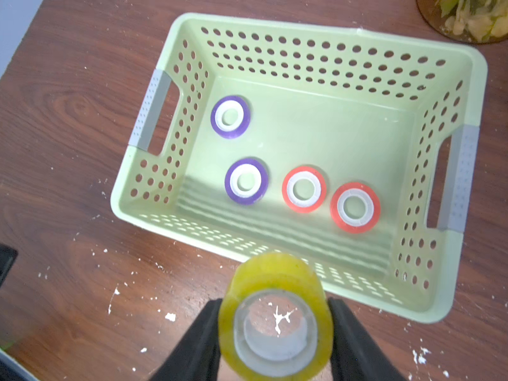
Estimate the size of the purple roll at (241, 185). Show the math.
True size ≈ 5.7 cm
Opposite edges: (230, 197), (262, 165)
Size in the image = √((262 − 230)² + (197 − 165)²) = 45 px
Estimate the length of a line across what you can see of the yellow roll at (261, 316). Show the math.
True size ≈ 4.2 cm
Opposite edges: (218, 316), (331, 316)
Size in the image = 331 − 218 = 113 px
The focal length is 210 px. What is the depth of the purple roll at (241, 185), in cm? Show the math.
Distance from the camera = focal length × true size / size in the image = 210 × 5.7 / 45 = 26.6 cm
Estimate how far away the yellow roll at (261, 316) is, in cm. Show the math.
Distance from the camera = focal length × true size / size in the image = 210 × 4.2 / 113 = 7.8 cm
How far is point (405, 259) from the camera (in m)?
0.208
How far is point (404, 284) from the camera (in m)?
0.198
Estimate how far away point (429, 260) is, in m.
0.173
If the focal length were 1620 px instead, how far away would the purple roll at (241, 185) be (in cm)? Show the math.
Distance from the camera = focal length × true size / size in the image = 1620 × 5.7 / 45 = 205.2 cm
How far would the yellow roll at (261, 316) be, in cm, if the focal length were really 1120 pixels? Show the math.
Distance from the camera = focal length × true size / size in the image = 1120 × 4.2 / 113 = 41.6 cm
